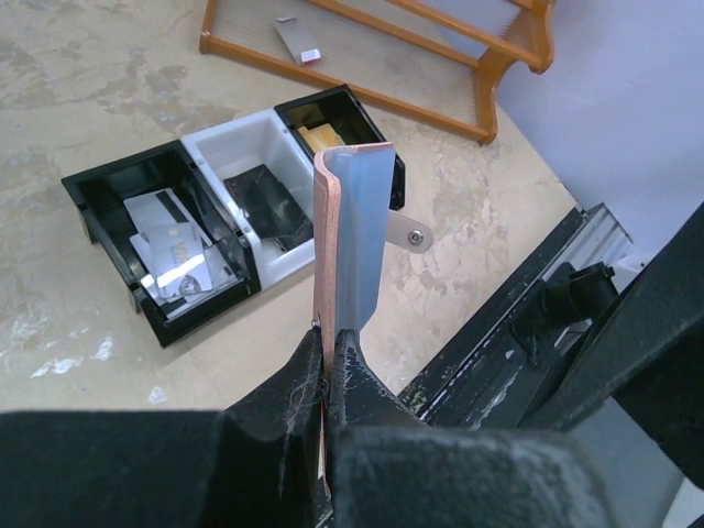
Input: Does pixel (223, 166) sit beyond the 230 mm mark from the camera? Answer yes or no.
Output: Yes
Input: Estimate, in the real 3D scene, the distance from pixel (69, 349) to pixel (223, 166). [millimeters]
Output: 264
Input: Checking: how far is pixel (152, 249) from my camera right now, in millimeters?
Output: 466
